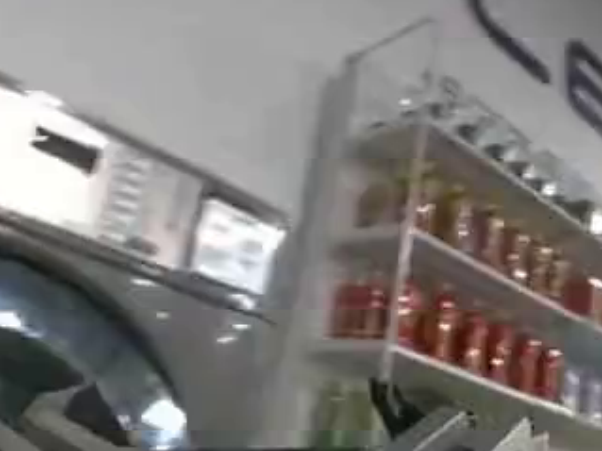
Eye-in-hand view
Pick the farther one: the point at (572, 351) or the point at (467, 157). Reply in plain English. Comparing how far the point at (572, 351) and the point at (467, 157) are from the camera, the farther is the point at (572, 351).
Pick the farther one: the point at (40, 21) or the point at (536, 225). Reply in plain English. Comparing how far the point at (40, 21) and the point at (536, 225) are from the camera, the farther is the point at (536, 225).
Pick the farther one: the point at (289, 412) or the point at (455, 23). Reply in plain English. Comparing how far the point at (289, 412) and the point at (455, 23) are from the camera, the farther is the point at (455, 23).
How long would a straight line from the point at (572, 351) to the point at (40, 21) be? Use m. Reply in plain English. The direct distance between the point at (572, 351) and the point at (40, 21) works out to 2.26 m.
